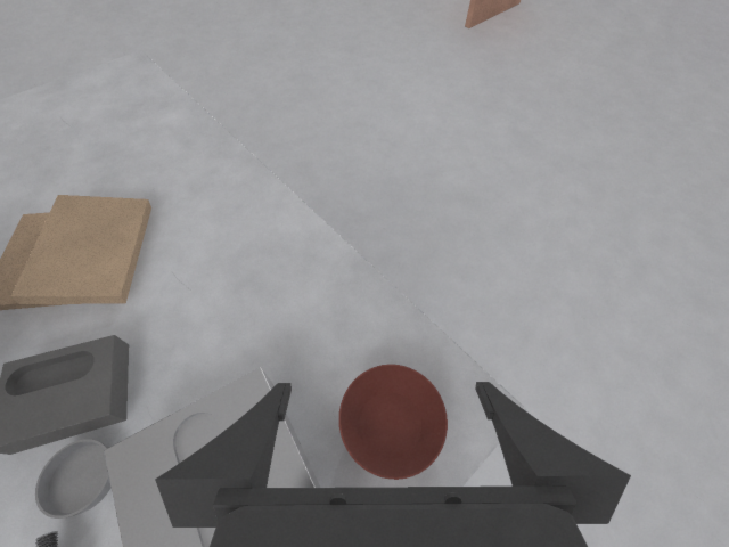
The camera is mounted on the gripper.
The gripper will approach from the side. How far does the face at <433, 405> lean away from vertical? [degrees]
27
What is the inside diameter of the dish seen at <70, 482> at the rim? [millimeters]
47
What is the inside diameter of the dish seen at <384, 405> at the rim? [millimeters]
78
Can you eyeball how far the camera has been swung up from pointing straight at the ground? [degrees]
32
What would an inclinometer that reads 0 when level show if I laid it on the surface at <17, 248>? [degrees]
0
